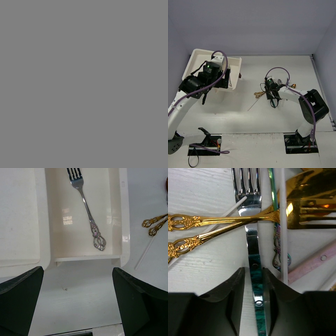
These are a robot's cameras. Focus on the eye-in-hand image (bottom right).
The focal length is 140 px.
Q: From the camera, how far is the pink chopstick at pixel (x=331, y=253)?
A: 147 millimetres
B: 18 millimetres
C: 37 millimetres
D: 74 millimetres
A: A
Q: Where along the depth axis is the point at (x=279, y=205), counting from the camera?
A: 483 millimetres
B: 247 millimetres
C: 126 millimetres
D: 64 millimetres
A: C
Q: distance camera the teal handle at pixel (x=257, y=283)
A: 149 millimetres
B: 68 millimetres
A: A
